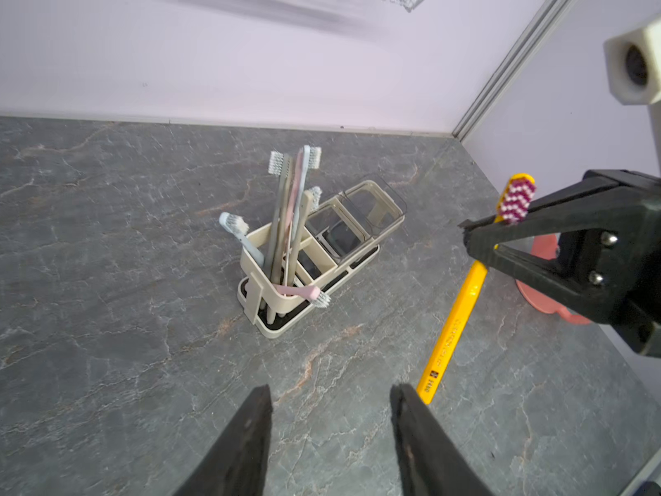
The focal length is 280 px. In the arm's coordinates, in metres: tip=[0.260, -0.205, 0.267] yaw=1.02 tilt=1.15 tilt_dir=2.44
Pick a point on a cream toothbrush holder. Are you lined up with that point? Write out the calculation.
Cream toothbrush holder: at (343, 231)
Spot straight below the gripper: (250, 450)
Offset right in the picture ≈ 0.072 m
Offset up in the picture ≈ 0.209 m
Picture right, in the arm's axes = (cos(yaw), sin(yaw)) = (cos(1.02), sin(1.02)) = (0.523, 0.852)
Picture up, in the arm's axes = (-sin(yaw), cos(yaw)) = (-0.852, 0.523)
Move = offset right · picture right + offset up · picture up = 0.072 · (0.523, 0.852) + 0.209 · (-0.852, 0.523) = (-0.140, 0.171) m
New position = tip + move = (0.260, -0.205) + (-0.140, 0.171) = (0.120, -0.034) m
Length of the move = √((-0.140)² + 0.171²) = 0.221 m
Lined up (within 0.02 m)? 0.221 ≥ 0.02, so no
